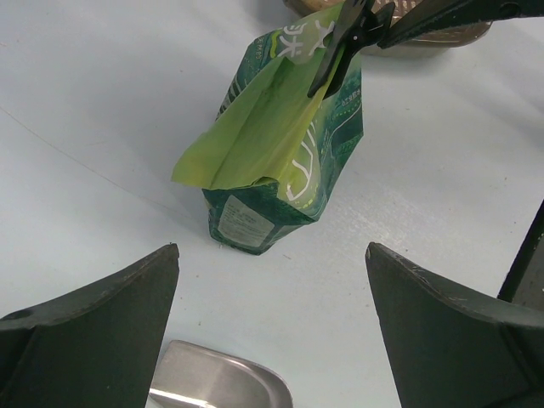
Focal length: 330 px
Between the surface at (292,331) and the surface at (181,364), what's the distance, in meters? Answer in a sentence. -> The distance is about 0.119 metres.
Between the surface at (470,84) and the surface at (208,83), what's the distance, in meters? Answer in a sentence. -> The distance is about 0.345 metres.
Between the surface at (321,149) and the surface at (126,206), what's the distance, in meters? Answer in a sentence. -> The distance is about 0.226 metres.
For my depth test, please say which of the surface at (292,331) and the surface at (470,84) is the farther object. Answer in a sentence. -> I think the surface at (470,84).
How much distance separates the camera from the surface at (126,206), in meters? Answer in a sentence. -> It's about 0.363 metres away.
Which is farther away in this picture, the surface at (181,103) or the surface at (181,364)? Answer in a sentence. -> I think the surface at (181,103).
